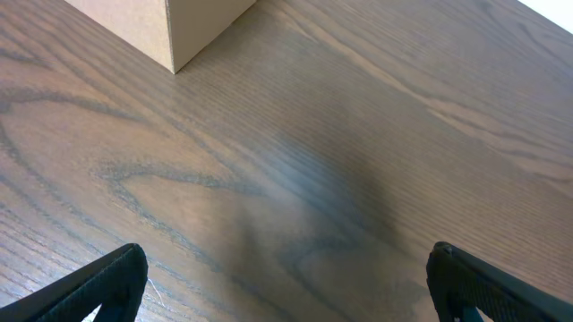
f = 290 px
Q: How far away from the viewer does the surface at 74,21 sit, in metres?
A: 0.245
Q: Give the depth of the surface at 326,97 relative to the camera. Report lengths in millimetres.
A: 285
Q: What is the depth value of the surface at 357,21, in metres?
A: 0.346
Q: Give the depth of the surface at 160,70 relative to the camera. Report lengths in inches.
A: 9.8
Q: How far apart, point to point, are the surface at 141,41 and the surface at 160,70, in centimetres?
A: 2.7
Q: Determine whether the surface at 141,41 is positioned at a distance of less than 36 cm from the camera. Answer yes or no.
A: Yes.
